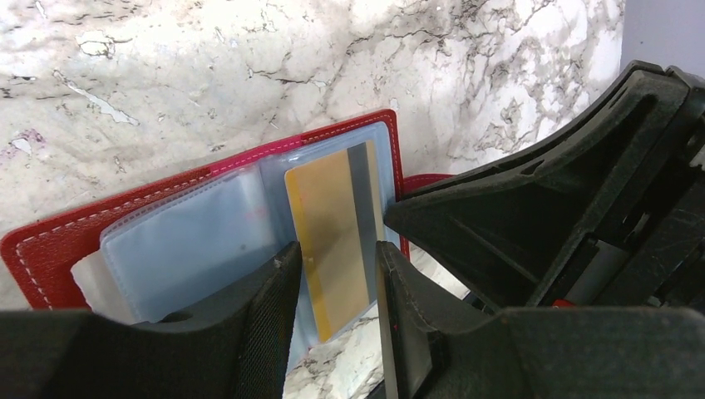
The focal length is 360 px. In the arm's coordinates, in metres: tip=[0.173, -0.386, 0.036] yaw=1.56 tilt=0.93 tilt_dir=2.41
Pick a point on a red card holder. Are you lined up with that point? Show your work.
Red card holder: pixel (42, 248)
Where the gripper would land if lowered vertically: (320, 241)
Error right in the picture ≈ -0.091 m
Error up in the picture ≈ 0.017 m
Picture right, in the arm's axes = (cos(yaw), sin(yaw)) = (cos(1.56), sin(1.56)) = (0.011, 1.000)
Picture up, in the arm's axes = (-sin(yaw), cos(yaw)) = (-1.000, 0.011)
Move = error right * picture right + error up * picture up = -0.091 * (0.011, 1.000) + 0.017 * (-1.000, 0.011) = (-0.018, -0.091) m
Target = tip + move = (0.173, -0.386) + (-0.018, -0.091) = (0.155, -0.477) m
Length of the move = sqrt((-0.018)^2 + (-0.091)^2) = 0.093 m
Lined up (within 0.02 m)? 0.093 >= 0.02, so no
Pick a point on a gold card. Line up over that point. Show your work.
Gold card: pixel (333, 183)
Where the gripper would land if lowered vertically: (320, 241)
Error right in the picture ≈ 0.008 m
Error up in the picture ≈ 0.025 m
Picture right, in the arm's axes = (cos(yaw), sin(yaw)) = (cos(1.56), sin(1.56)) = (0.011, 1.000)
Picture up, in the arm's axes = (-sin(yaw), cos(yaw)) = (-1.000, 0.011)
Move = error right * picture right + error up * picture up = 0.008 * (0.011, 1.000) + 0.025 * (-1.000, 0.011) = (-0.025, 0.008) m
Target = tip + move = (0.173, -0.386) + (-0.025, 0.008) = (0.148, -0.378) m
Length of the move = sqrt((-0.025)^2 + 0.008^2) = 0.026 m
Lined up before moving (within 0.02 m)? 0.026 >= 0.02, so no
